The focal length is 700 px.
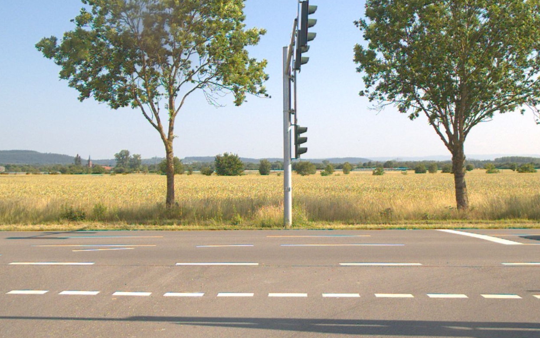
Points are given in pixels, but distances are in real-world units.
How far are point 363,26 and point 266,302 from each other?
25944mm

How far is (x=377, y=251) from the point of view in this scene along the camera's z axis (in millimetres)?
14956

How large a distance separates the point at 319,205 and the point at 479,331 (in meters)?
29.5

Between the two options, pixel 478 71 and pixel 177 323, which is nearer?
pixel 177 323

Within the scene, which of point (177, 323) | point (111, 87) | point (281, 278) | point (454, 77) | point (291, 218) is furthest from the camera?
point (111, 87)

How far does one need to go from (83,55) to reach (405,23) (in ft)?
45.8

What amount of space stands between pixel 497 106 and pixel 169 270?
24.7m

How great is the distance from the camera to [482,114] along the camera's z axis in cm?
3376

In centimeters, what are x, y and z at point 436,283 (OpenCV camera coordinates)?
(240, 158, 1007)

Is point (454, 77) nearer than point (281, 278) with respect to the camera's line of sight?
No

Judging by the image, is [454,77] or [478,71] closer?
[478,71]

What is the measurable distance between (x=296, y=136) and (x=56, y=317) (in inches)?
706

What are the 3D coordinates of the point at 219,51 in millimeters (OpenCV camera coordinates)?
(-2323, -5161, 32271)

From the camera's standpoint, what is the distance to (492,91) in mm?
31702

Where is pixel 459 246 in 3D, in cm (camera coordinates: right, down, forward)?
(437, 171, 1611)

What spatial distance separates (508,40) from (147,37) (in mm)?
16439

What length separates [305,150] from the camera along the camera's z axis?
25062mm

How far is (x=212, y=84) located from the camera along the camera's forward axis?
107ft

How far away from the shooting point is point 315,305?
8.45 metres

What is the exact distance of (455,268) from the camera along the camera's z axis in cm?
1230

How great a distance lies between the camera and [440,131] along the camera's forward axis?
34.5 metres

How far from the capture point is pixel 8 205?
33.5m

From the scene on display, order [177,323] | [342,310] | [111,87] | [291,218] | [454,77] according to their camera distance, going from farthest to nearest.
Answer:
[111,87] → [454,77] → [291,218] → [342,310] → [177,323]
